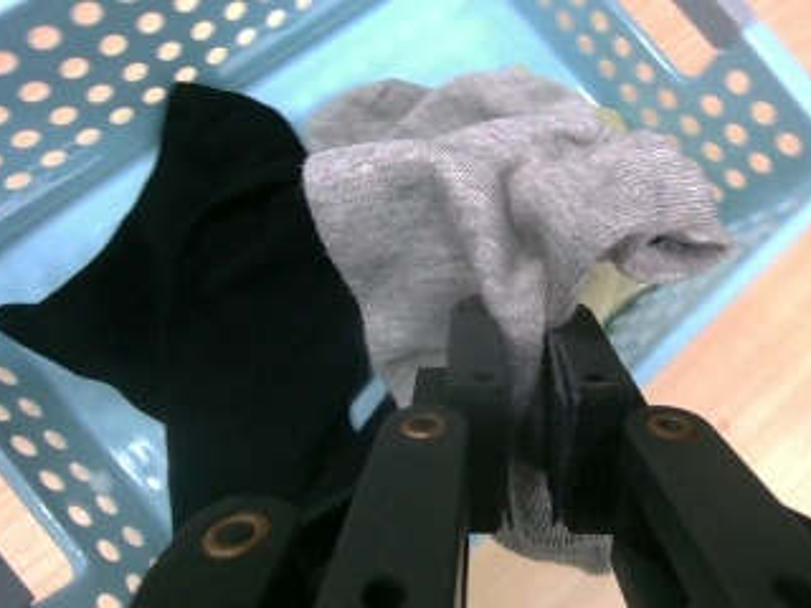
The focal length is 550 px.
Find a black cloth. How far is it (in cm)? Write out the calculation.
Position in the image: (204, 317)
Opposite edges: (130, 212), (340, 446)
Span in pixels = sqrt((340 - 130)^2 + (446 - 212)^2) = 314 px
Real span ≈ 12.8 cm
Distance from the camera = focal length * real span / span in pixels = 550 * 12.8 / 314 = 22.4 cm
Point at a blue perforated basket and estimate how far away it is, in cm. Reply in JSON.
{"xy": [51, 72], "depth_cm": 18.6}
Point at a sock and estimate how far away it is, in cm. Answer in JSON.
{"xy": [485, 209], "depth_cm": 9.8}
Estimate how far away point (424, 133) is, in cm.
18.7
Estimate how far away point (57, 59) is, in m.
0.183
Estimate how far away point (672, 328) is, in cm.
17.4
